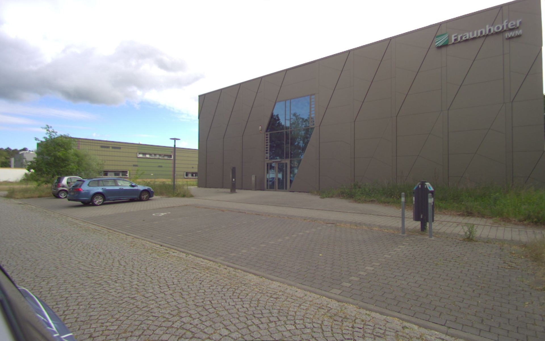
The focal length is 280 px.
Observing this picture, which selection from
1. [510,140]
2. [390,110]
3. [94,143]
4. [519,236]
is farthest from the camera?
[94,143]

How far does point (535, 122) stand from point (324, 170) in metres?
11.5

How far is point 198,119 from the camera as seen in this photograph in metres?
31.2

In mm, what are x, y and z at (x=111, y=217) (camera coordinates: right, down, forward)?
(-6513, 1932, 11802)

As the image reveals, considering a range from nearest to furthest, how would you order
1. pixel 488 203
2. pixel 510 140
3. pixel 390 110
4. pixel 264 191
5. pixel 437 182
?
1. pixel 488 203
2. pixel 510 140
3. pixel 437 182
4. pixel 390 110
5. pixel 264 191

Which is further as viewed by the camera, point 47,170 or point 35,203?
point 47,170

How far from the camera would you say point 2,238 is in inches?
277

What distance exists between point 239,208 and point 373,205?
6.55 metres

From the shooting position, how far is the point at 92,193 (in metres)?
15.1

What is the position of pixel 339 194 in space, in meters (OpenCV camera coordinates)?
(4.47, 1.53, 17.82)

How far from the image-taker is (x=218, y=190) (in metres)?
27.9

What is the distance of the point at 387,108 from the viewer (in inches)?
708

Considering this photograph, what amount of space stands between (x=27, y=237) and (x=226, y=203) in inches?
380

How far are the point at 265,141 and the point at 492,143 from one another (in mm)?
15537

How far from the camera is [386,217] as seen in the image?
10361mm

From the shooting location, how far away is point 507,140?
14135 mm

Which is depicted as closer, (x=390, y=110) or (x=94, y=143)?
(x=390, y=110)

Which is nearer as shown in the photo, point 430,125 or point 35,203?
point 430,125

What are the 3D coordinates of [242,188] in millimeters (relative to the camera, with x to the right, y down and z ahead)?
(-2381, 1698, 26425)

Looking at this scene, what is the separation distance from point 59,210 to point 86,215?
343 centimetres

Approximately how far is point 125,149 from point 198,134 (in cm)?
5586

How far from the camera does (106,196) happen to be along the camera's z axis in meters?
15.6

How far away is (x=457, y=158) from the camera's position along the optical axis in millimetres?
15515
